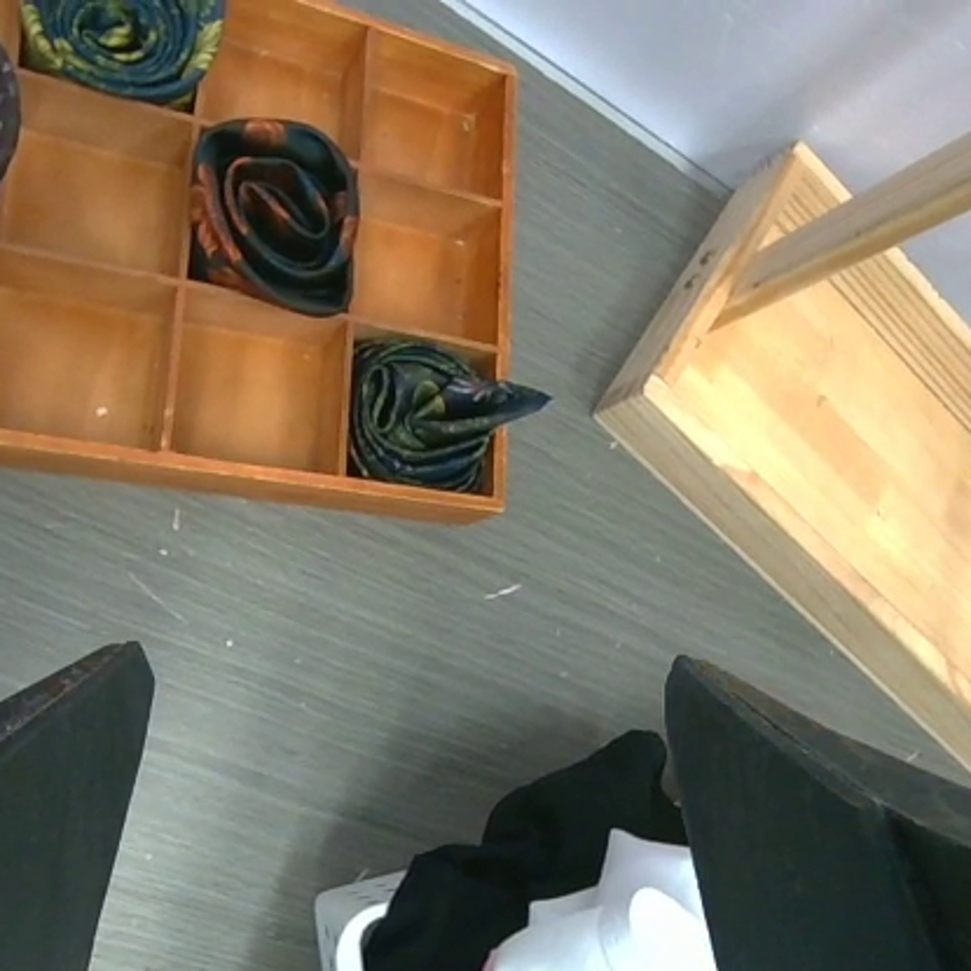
Q: How much distance separates the camera from the white basket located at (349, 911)?
A: 0.402 metres
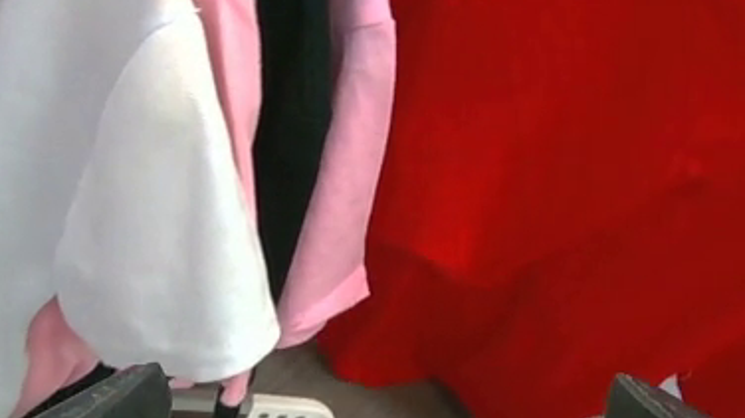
Q: How much distance separates the camera from the red cloth t-shirt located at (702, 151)?
A: 0.406 metres
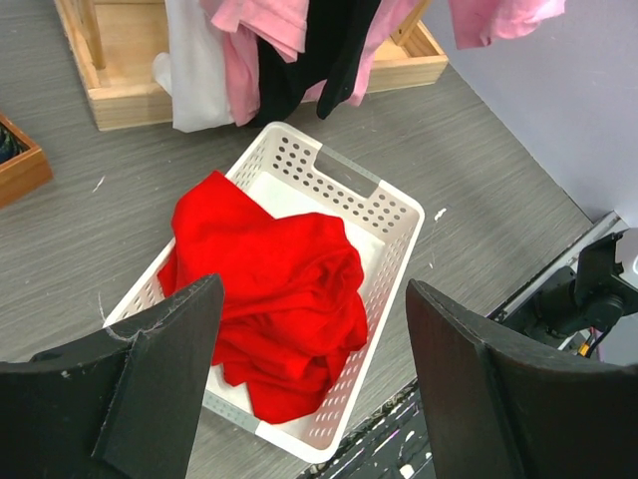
Q: How much distance separates the camera from the red cloth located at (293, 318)?
A: 0.321 metres
